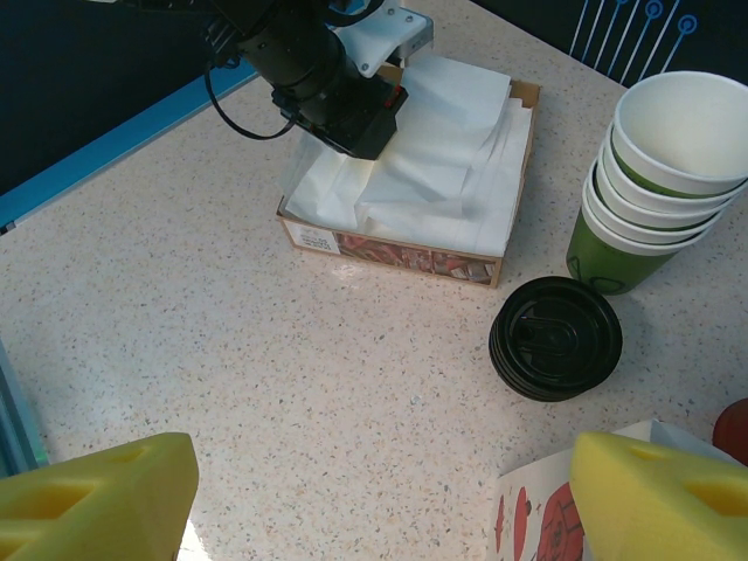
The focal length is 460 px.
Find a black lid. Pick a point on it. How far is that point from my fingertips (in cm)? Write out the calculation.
Where the fingertips would meet: at (382, 455), depth ≈ 9.3 cm
Black lid: at (556, 339), depth ≈ 35.4 cm
Ahead = object depth - fingertip depth = 35.4 - 9.3 = 26.1 cm
Right of the fingertips ≈ 13.9 cm
Down from the fingertips ≈ 0.8 cm
Total distance = sqrt(ahead^2 + right^2 + down^2) = sqrt(26.1^2 + 13.9^2 + 0.8^2) = 29.6 cm
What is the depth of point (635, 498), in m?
0.071
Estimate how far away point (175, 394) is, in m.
0.415
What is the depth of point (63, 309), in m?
0.472
